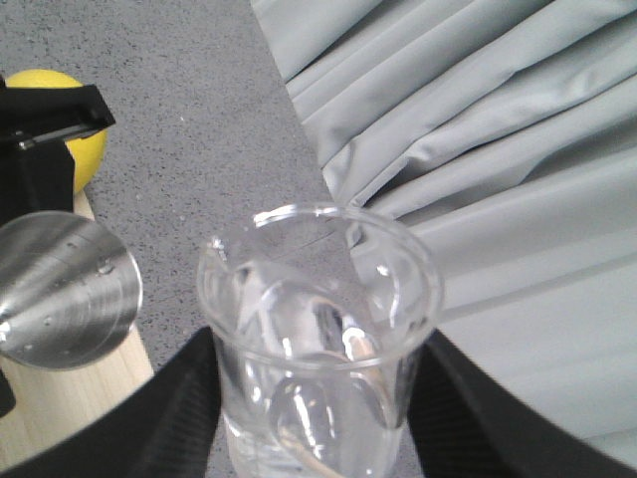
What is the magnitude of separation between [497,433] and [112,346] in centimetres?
10.7

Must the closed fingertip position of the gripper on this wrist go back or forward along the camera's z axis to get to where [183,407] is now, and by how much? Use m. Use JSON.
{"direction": "back", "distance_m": 0.034}

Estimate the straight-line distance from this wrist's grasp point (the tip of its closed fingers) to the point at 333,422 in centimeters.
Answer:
1.5

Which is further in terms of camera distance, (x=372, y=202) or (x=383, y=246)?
(x=372, y=202)

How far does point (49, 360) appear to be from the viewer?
0.13 metres

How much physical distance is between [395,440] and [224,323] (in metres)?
0.05

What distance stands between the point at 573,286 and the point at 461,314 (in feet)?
0.42

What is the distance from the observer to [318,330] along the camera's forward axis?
132 millimetres

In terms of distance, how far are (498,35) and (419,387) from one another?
0.47 meters

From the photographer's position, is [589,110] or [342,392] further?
[589,110]

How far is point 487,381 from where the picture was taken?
0.09m

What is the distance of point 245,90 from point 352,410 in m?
0.50

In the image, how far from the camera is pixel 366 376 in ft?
0.34

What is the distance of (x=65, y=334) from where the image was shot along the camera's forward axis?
0.14 m

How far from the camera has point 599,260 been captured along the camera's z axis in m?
0.51

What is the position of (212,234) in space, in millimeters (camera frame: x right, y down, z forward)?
(-99, 5, 437)

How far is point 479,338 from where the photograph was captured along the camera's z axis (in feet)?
1.91

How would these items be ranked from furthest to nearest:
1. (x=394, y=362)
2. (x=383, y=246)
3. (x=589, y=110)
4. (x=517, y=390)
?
(x=517, y=390) → (x=589, y=110) → (x=383, y=246) → (x=394, y=362)

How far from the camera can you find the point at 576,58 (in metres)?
0.46

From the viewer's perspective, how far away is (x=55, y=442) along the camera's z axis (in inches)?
10.59

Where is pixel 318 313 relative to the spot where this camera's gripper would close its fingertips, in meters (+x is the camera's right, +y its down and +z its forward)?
(-0.002, -0.009, 0.014)

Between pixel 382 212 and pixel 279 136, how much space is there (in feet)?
0.50

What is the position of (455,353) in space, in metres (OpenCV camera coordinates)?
(0.027, 0.025, 0.099)

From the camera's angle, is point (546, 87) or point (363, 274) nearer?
point (363, 274)

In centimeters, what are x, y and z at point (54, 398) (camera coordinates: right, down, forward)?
(-15.1, 9.5, 27.6)

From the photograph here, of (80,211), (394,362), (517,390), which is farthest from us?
(517,390)

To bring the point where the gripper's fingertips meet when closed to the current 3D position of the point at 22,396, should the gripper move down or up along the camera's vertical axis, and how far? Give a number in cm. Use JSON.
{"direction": "down", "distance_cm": 5.8}
